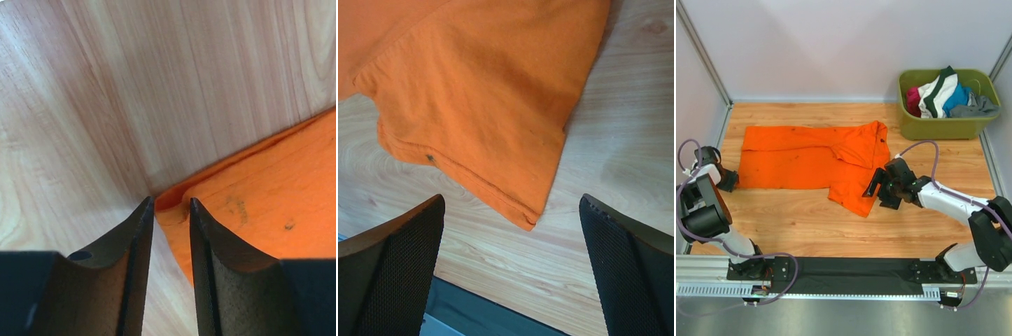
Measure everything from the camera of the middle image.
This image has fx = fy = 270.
The Euclidean distance from the gripper fingertips to the t-shirt at (475, 84) is 8.0 cm.
